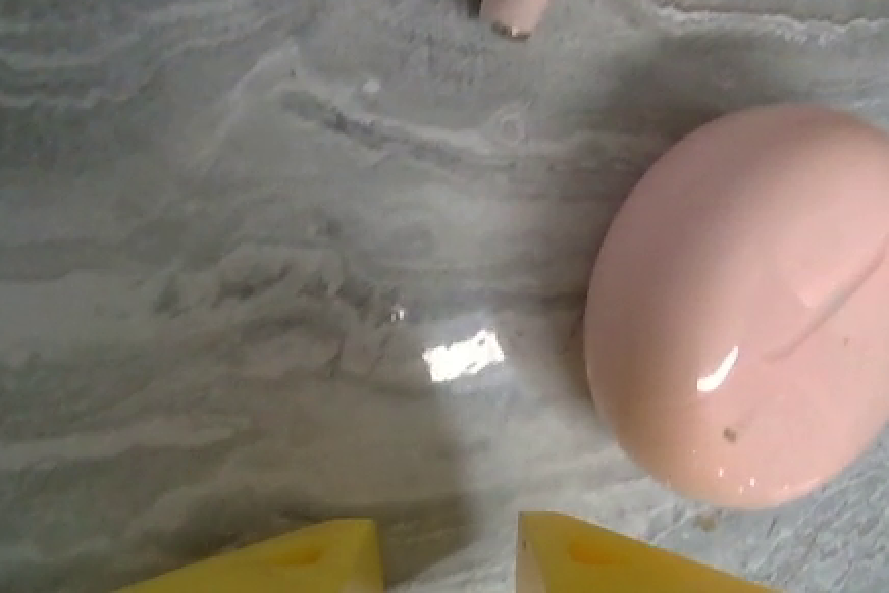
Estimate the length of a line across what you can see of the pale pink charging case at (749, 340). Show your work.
Actual size ≈ 4.7 cm
Edge pixels: (697, 498), (826, 111)
Apparent size = √((826 - 697)² + (498 - 111)²) = 408 px
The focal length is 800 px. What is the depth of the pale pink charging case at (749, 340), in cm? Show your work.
Distance from the camera = focal length · actual size / apparent size = 800 · 4.7 / 408 = 9.2 cm
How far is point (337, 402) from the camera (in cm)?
8.6
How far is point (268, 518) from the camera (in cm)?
8.6
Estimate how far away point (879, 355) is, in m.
0.098
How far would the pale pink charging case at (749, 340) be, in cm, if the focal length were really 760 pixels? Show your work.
Distance from the camera = focal length · actual size / apparent size = 760 · 4.7 / 408 = 8.8 cm
